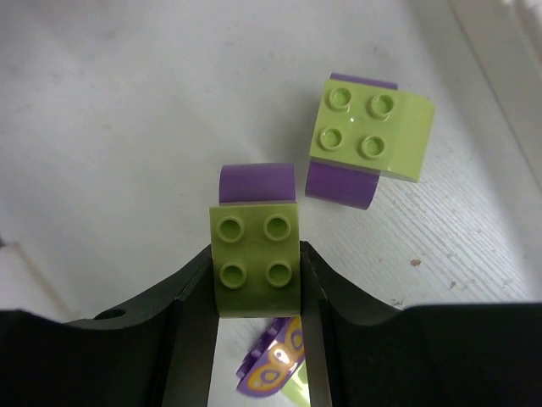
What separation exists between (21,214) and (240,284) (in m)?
0.21

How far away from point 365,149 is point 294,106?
94 millimetres

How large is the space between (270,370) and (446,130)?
0.17 m

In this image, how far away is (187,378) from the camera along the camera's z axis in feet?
0.27

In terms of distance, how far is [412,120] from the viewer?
0.13 meters

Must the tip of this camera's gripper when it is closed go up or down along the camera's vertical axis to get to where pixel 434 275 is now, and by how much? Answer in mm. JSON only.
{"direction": "down", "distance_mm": 22}

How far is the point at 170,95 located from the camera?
222 millimetres

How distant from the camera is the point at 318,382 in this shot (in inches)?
3.15

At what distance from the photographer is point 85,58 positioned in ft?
0.76

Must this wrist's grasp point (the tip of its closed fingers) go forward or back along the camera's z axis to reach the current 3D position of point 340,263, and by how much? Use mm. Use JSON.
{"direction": "forward", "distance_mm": 57}

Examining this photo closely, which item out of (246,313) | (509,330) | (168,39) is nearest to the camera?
(509,330)

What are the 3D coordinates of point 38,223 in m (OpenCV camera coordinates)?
(-0.168, 0.012, 0.237)

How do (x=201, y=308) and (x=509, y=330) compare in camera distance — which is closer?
(x=509, y=330)

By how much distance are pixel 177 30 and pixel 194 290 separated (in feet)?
0.64

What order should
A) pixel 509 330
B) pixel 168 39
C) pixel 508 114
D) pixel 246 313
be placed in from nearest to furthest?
pixel 509 330 < pixel 246 313 < pixel 508 114 < pixel 168 39

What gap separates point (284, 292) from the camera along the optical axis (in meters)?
0.12

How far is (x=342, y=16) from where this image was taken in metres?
0.20

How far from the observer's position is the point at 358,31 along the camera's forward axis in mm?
204

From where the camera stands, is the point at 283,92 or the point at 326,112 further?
the point at 283,92

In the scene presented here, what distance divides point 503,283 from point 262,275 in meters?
0.15

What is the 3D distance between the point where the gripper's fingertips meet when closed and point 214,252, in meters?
0.03

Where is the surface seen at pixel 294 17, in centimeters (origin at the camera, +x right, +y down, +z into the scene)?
(1.4, -11.9, 20.9)

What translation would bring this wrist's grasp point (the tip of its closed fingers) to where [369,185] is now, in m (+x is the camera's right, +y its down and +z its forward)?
(0.049, -0.029, 0.002)

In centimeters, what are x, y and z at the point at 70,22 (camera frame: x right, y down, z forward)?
(-14.2, -12.9, 23.3)

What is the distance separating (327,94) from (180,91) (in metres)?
0.12

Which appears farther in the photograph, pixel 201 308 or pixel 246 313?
pixel 246 313

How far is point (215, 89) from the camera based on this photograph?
217 mm
